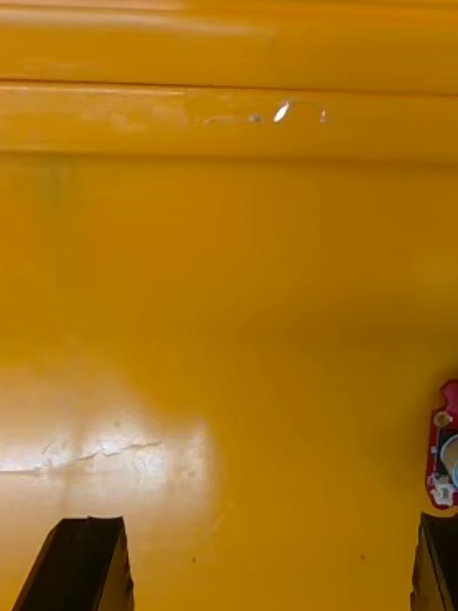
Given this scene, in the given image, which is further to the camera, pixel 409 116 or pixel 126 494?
pixel 126 494

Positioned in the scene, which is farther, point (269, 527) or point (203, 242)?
point (269, 527)

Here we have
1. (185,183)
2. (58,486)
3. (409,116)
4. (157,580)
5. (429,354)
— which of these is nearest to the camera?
(409,116)

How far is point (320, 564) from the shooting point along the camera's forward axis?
0.913 feet

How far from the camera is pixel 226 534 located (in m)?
0.272

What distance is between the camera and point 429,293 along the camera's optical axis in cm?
22.6

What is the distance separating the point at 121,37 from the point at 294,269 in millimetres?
110

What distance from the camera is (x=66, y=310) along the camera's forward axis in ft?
0.753

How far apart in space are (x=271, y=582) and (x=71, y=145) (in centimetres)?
21.2

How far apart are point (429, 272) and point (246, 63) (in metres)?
0.118

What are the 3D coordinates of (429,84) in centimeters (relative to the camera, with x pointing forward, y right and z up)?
(13.4, 4.3, 4.8)

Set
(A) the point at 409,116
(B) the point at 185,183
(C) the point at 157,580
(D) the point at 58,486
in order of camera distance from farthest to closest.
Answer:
(C) the point at 157,580 > (D) the point at 58,486 > (B) the point at 185,183 > (A) the point at 409,116

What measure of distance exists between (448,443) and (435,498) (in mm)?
22

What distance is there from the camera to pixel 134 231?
0.712 feet

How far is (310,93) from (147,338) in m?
0.123

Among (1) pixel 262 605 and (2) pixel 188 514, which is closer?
(2) pixel 188 514

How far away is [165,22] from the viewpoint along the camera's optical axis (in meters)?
0.131

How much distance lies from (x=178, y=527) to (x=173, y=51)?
0.647ft

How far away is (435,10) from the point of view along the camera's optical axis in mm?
183

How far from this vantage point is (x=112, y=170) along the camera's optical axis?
20.8 cm

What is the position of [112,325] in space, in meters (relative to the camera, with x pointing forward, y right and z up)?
(0.232, -0.040, -0.006)

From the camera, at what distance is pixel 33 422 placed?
0.819 ft

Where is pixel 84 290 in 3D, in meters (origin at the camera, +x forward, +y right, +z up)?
(0.226, -0.049, 0.006)
